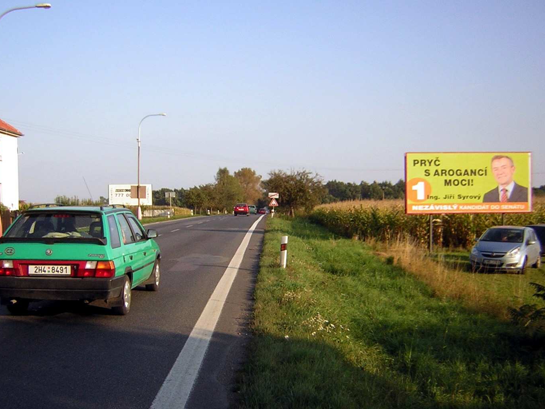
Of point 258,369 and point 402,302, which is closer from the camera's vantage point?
point 258,369

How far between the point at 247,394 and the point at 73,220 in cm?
449

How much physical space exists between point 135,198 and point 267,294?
2447 inches

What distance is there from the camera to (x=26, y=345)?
6263 millimetres

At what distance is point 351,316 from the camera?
30.5ft

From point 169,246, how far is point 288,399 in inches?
628

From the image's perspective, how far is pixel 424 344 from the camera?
814 cm

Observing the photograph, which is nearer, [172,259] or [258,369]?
[258,369]

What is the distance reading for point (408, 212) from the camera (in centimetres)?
2258

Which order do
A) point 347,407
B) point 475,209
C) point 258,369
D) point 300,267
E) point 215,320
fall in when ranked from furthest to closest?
point 475,209 → point 300,267 → point 215,320 → point 258,369 → point 347,407

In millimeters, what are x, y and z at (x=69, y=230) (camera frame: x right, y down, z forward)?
(-3093, 399, 7867)

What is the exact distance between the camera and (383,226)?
25346 millimetres

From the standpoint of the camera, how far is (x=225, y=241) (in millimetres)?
22998

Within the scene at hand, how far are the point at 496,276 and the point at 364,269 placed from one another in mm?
5545

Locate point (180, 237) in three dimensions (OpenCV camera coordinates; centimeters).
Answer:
(-435, 157, 2442)

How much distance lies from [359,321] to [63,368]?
17.1 ft

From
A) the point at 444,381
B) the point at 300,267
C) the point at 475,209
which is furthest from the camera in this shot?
the point at 475,209

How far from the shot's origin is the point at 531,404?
236 inches

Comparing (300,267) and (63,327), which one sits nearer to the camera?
(63,327)

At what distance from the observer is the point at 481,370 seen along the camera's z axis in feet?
23.9

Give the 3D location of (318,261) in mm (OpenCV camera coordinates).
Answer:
(1397, 1760, 15935)

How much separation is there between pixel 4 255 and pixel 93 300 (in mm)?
1777

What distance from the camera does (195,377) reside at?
5298mm
